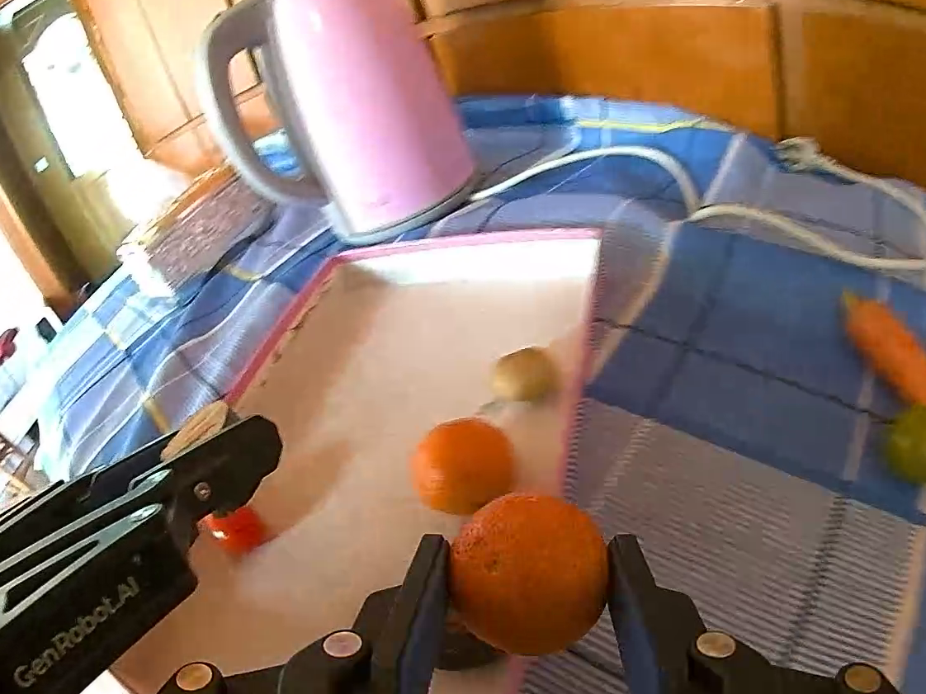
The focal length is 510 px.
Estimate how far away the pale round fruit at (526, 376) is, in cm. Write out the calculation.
Real size ≈ 2.5 cm
Edge pixels: (526, 347), (526, 403)
Size in the image = 403 - 347 = 56 px
Distance = focal length * real size / size in the image = 510 * 2.5 / 56 = 22.8 cm
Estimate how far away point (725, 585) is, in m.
0.168
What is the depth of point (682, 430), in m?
0.217
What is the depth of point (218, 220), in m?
0.472
